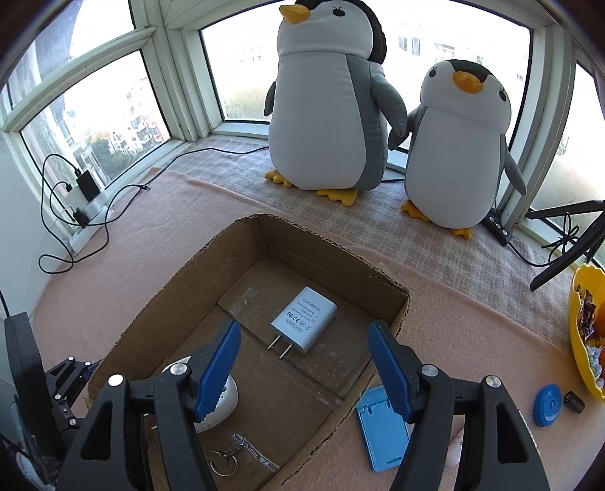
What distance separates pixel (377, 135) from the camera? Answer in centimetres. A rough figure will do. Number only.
25
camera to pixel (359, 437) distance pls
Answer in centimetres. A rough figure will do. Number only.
15
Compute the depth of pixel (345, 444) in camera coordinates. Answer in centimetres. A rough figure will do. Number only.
14
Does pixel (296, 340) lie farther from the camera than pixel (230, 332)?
yes
